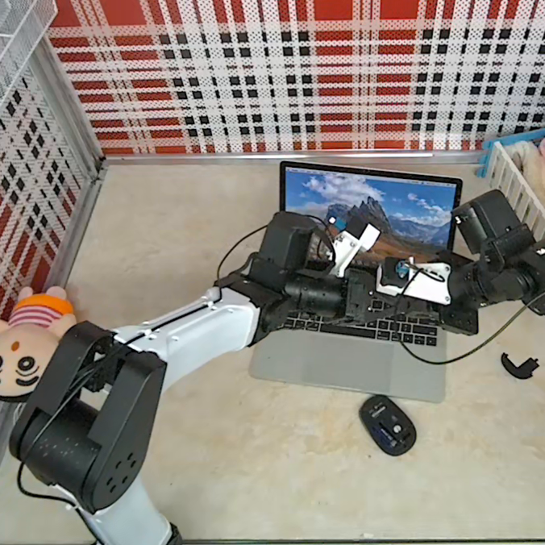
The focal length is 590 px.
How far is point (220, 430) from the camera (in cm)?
87.7
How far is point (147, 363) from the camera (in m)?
0.487
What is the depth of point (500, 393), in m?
0.918
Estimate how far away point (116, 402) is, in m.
0.469
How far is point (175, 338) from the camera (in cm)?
54.0
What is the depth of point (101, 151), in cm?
127.4
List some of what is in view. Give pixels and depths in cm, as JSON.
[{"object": "black mouse battery cover", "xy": [524, 370], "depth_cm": 93.7}, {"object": "black wireless mouse", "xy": [389, 425], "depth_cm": 85.2}]
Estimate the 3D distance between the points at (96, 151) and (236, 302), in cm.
78.4
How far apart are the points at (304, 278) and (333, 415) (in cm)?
25.7
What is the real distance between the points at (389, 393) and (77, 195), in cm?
78.1
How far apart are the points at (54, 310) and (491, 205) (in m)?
0.714
